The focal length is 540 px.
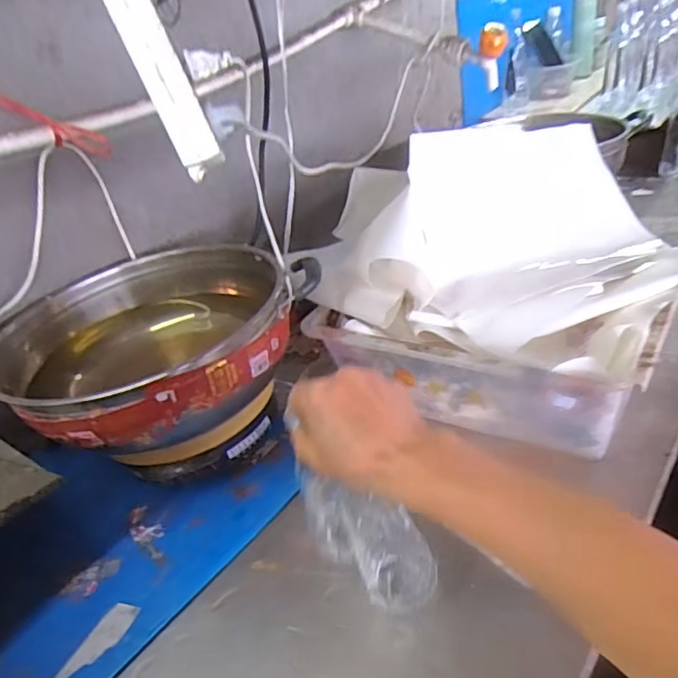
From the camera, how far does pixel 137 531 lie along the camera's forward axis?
0.64m

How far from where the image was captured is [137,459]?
2.175 feet

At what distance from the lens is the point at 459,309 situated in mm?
654

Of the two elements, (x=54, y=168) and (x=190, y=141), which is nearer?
(x=190, y=141)

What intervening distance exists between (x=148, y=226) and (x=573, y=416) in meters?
0.69

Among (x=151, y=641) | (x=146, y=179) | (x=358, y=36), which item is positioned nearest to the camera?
(x=151, y=641)

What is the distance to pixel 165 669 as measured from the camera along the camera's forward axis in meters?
0.48

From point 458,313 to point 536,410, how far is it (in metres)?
0.16

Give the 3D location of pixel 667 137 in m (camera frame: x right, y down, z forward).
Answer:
(0.816, -0.494, 1.323)

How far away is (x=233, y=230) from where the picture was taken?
1.03 metres

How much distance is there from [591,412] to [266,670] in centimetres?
39.1

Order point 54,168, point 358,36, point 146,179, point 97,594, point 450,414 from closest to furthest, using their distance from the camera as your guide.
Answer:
point 97,594, point 450,414, point 54,168, point 146,179, point 358,36

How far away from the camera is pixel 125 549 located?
62.8 cm

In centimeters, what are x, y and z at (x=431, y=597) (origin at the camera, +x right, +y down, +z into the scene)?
(8.6, 23.9, 46.6)

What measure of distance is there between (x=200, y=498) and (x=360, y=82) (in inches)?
35.69

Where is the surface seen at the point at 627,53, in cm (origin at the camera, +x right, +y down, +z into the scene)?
(74.4, -72.1, 141.2)

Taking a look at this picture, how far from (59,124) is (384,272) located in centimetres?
42.2

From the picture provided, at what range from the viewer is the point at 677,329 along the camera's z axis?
0.75 metres

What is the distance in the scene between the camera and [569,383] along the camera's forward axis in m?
0.50

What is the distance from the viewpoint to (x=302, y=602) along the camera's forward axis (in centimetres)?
51.2

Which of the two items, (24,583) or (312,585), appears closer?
(312,585)

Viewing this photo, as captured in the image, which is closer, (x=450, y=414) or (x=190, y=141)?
(x=190, y=141)

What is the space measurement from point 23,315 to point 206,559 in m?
0.41
